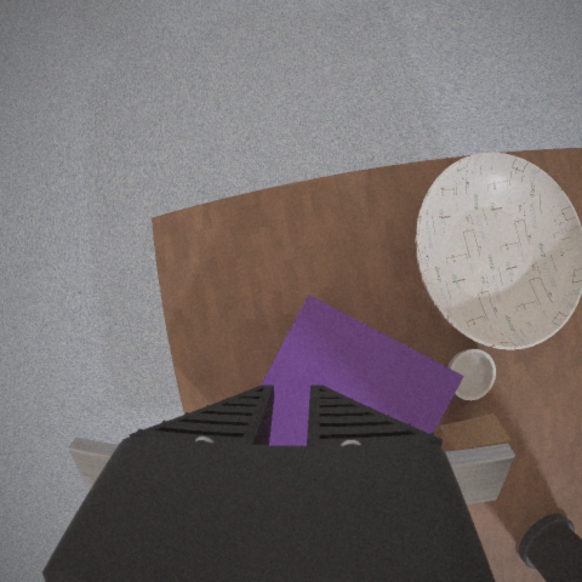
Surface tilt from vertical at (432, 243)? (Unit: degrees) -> 55
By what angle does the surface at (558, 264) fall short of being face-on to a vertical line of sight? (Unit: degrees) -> 38
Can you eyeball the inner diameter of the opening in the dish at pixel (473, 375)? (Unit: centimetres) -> 5.1
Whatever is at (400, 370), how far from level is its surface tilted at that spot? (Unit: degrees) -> 0
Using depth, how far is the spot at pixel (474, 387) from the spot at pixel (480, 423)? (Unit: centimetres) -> 5.2
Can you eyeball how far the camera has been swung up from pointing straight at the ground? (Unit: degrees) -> 7
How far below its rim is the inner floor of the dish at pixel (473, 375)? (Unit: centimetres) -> 1.7
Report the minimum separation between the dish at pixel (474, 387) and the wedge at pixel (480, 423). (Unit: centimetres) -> 0.6
